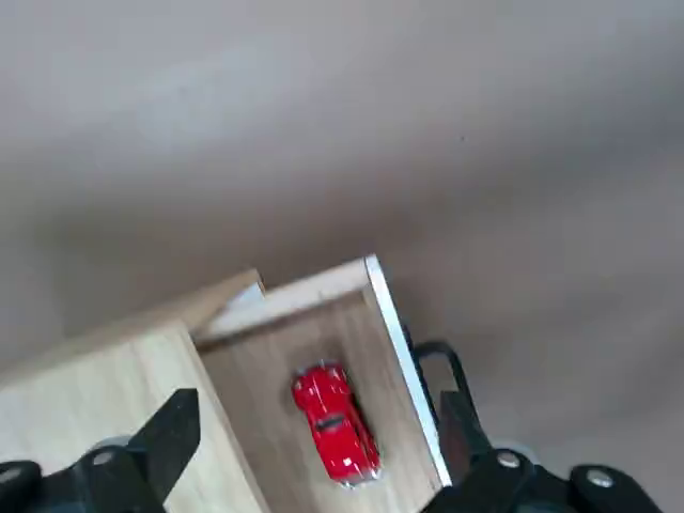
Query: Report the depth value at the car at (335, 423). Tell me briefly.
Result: Depth: 34.0 centimetres.
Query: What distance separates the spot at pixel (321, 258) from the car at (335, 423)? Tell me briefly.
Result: About 19.1 centimetres, straight-line.
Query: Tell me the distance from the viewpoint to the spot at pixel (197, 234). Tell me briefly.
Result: 47.3 centimetres, roughly.
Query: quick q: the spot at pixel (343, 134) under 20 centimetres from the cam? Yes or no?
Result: no
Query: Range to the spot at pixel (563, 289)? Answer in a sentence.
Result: It's 46.6 centimetres away.
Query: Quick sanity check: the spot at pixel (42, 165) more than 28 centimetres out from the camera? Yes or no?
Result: yes
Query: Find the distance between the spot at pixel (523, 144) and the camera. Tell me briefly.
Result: Looks like 44.4 centimetres.
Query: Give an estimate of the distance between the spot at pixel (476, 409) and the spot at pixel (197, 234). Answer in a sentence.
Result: The distance is about 38.6 centimetres.
